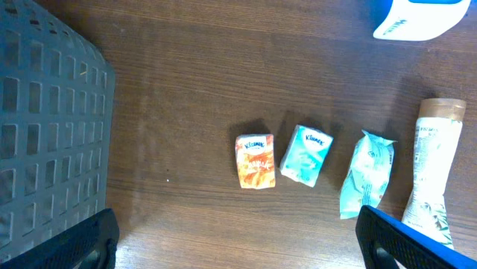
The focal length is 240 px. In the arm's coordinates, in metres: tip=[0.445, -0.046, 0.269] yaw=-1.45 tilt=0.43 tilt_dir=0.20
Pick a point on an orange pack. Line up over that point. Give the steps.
Orange pack: at (254, 145)
Spot straight below the gripper: (245, 154)
Error right in the image ≈ 0.012 m
Error up in the image ≈ 0.014 m
Image right, in the arm's axes = (cos(yaw), sin(yaw)) = (cos(-1.45), sin(-1.45)) = (0.121, -0.993)
Image up, in the arm's axes = (-sin(yaw), cos(yaw)) = (0.993, 0.121)
Move = error right × image right + error up × image up = 0.012 × (0.121, -0.993) + 0.014 × (0.993, 0.121) = (0.015, -0.010) m
New position = tip + move = (0.445, -0.046) + (0.015, -0.010) = (0.460, -0.056) m
Length of the move = √(0.015² + (-0.010)²) = 0.018 m
Lined up before moving (within 0.02 m)? 0.018 < 0.02, so yes
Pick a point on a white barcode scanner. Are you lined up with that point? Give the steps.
White barcode scanner: at (419, 19)
Spot straight below the gripper: (245, 154)
Error right in the image ≈ 0.217 m
Error up in the image ≈ 0.175 m
Image right, in the arm's axes = (cos(yaw), sin(yaw)) = (cos(-1.45), sin(-1.45)) = (0.121, -0.993)
Image up, in the arm's axes = (-sin(yaw), cos(yaw)) = (0.993, 0.121)
Move = error right × image right + error up × image up = 0.217 × (0.121, -0.993) + 0.175 × (0.993, 0.121) = (0.200, -0.194) m
New position = tip + move = (0.445, -0.046) + (0.200, -0.194) = (0.645, -0.240) m
Length of the move = √(0.200² + (-0.194)²) = 0.279 m
Lined up (within 0.02 m)? 0.279 ≥ 0.02, so no
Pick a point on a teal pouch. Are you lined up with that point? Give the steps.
Teal pouch: at (367, 180)
Spot straight below the gripper: (245, 154)
Error right in the image ≈ 0.163 m
Error up in the image ≈ -0.031 m
Image right, in the arm's axes = (cos(yaw), sin(yaw)) = (cos(-1.45), sin(-1.45)) = (0.121, -0.993)
Image up, in the arm's axes = (-sin(yaw), cos(yaw)) = (0.993, 0.121)
Move = error right × image right + error up × image up = 0.163 × (0.121, -0.993) + (-0.031) × (0.993, 0.121) = (-0.011, -0.166) m
New position = tip + move = (0.445, -0.046) + (-0.011, -0.166) = (0.434, -0.212) m
Length of the move = √((-0.011)² + (-0.166)²) = 0.166 m
Lined up (within 0.02 m)? 0.166 ≥ 0.02, so no
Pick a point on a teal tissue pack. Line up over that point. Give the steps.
Teal tissue pack: at (310, 143)
Spot straight below the gripper: (245, 154)
Error right in the image ≈ 0.090 m
Error up in the image ≈ 0.017 m
Image right, in the arm's axes = (cos(yaw), sin(yaw)) = (cos(-1.45), sin(-1.45)) = (0.121, -0.993)
Image up, in the arm's axes = (-sin(yaw), cos(yaw)) = (0.993, 0.121)
Move = error right × image right + error up × image up = 0.090 × (0.121, -0.993) + 0.017 × (0.993, 0.121) = (0.028, -0.087) m
New position = tip + move = (0.445, -0.046) + (0.028, -0.087) = (0.473, -0.133) m
Length of the move = √(0.028² + (-0.087)²) = 0.091 m
Lined up before moving (within 0.02 m)? 0.091 ≥ 0.02, so no
